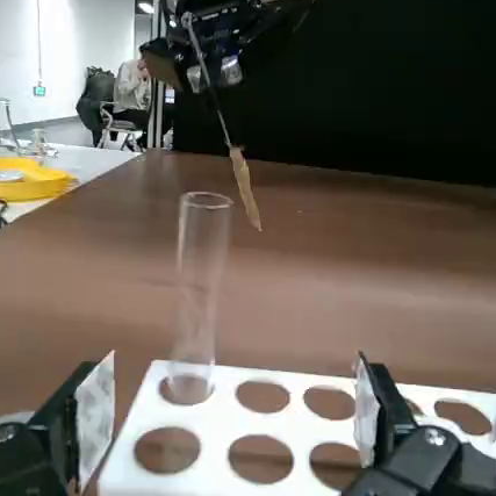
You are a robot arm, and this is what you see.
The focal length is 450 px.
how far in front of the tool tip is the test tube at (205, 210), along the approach 2.3cm
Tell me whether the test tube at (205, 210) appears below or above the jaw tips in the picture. above
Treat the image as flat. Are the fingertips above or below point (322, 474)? above
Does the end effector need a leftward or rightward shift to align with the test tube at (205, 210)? left
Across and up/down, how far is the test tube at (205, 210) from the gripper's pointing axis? left by 1.3cm, up by 5.3cm
